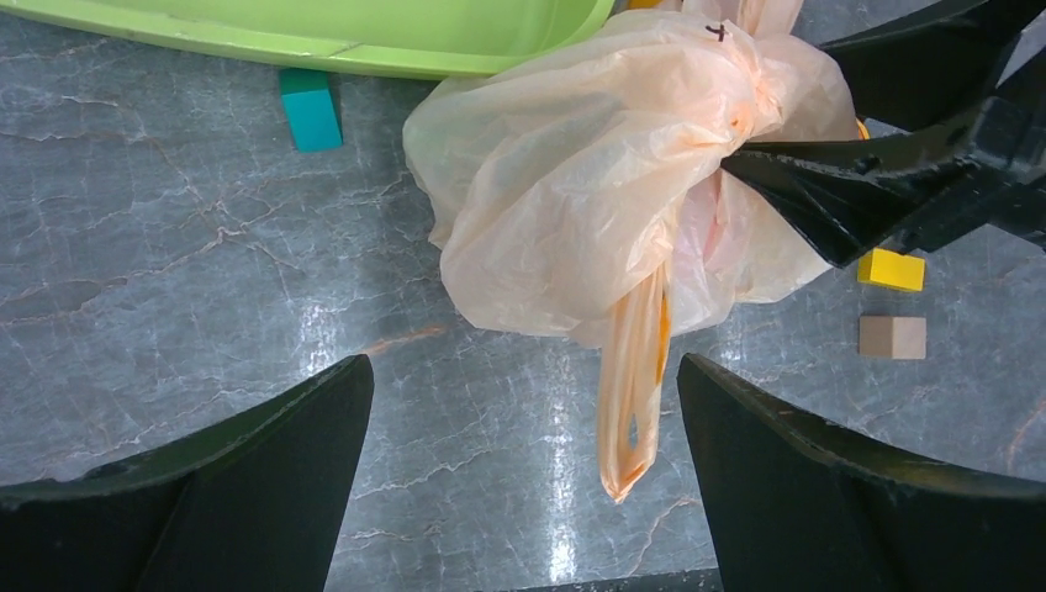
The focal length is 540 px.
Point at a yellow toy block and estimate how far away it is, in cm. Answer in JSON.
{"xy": [887, 270], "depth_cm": 39.6}
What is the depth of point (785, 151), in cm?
22.2
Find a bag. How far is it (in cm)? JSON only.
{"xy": [608, 241], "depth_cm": 19.6}
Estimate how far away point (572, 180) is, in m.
0.199
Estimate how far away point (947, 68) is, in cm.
22.1
